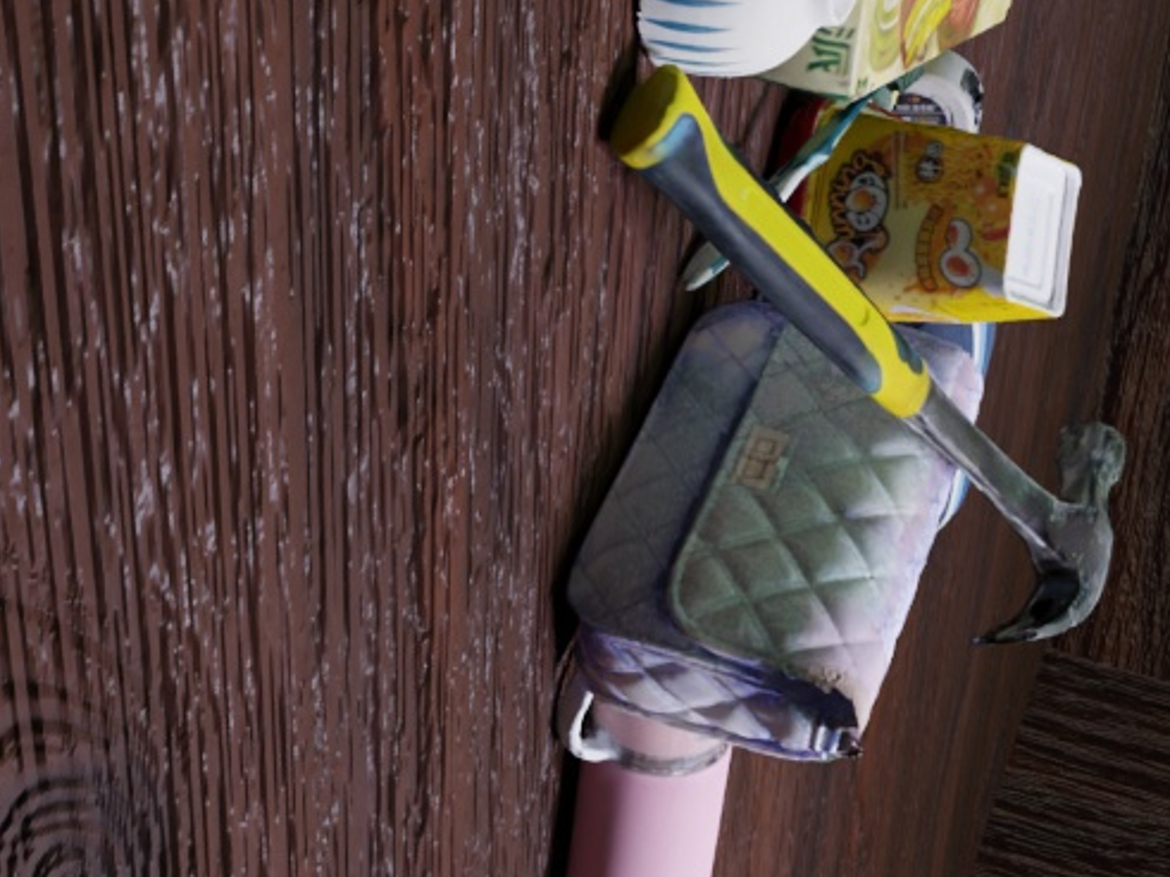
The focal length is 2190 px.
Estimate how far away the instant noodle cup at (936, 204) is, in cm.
106.5
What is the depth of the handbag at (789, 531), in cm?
92.6
